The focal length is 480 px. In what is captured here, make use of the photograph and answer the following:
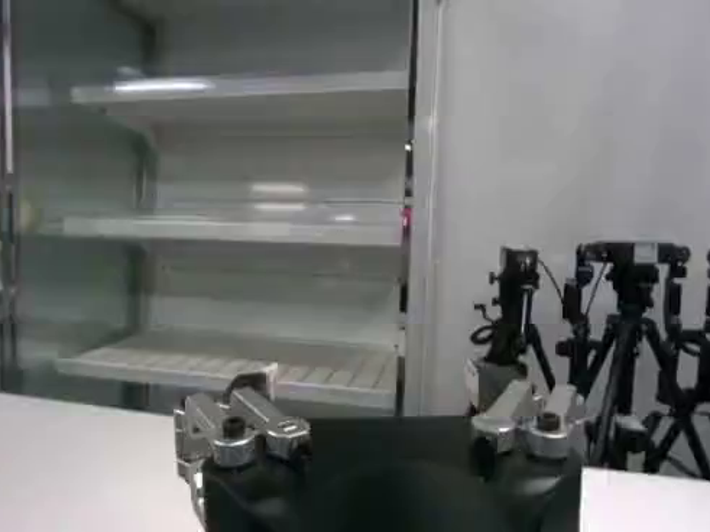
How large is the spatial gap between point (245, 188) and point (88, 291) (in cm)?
54.9

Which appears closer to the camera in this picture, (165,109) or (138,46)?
(165,109)

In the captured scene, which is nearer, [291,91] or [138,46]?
[291,91]

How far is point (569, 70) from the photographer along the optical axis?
1474mm

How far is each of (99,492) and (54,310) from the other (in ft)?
2.978

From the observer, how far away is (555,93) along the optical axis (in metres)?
1.483

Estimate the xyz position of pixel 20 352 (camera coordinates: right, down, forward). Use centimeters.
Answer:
(-82.7, 21.3, 118.7)

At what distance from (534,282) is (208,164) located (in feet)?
3.557

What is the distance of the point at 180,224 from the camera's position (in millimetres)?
1167

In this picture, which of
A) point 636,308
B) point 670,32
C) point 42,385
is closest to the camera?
point 636,308

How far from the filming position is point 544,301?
146.5 cm

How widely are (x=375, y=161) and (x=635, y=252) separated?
0.745 meters

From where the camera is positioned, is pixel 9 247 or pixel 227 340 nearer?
pixel 9 247

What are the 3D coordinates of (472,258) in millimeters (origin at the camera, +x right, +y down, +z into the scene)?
(376, -25, 1532)

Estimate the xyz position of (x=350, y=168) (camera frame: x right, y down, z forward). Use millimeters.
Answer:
(-13, -297, 1468)

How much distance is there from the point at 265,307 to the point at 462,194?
2.375ft

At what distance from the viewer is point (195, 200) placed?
1.582 meters

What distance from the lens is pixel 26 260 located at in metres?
1.188

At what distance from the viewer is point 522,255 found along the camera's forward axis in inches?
40.45

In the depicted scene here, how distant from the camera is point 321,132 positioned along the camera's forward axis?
1480 millimetres

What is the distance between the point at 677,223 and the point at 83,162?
1756 millimetres

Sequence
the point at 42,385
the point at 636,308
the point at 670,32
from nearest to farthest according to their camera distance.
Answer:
the point at 636,308 < the point at 42,385 < the point at 670,32

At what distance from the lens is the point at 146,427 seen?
71.1 cm
